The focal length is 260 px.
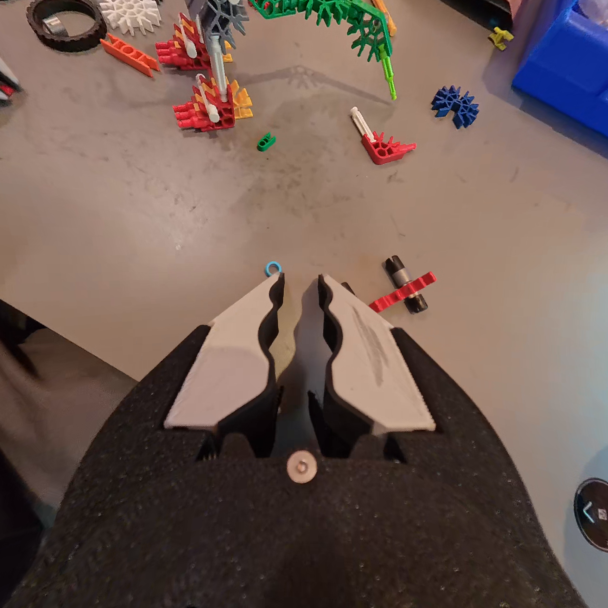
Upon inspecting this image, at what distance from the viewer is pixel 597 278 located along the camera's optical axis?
0.614ft

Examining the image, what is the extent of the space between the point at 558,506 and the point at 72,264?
0.983ft

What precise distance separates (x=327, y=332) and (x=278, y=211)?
9.4cm

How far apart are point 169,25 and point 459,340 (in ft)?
1.01

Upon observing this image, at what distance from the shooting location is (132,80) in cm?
17.5

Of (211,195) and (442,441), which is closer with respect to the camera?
(442,441)

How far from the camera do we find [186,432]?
0.06 meters

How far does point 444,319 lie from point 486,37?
0.945ft

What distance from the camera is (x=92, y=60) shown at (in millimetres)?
175

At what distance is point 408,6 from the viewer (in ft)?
0.78

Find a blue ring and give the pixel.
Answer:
(272, 269)

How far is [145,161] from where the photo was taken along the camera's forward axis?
0.16 m

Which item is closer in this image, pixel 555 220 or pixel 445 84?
pixel 555 220

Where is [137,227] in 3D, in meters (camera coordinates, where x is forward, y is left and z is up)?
(0.150, 0.098, 0.045)

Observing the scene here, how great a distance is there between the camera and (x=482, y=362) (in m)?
0.16

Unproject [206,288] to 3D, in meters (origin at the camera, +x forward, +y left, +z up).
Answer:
(0.147, 0.056, 0.009)

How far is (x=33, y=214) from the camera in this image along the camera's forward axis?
0.469 ft

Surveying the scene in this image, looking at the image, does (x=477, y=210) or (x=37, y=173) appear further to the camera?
(x=477, y=210)
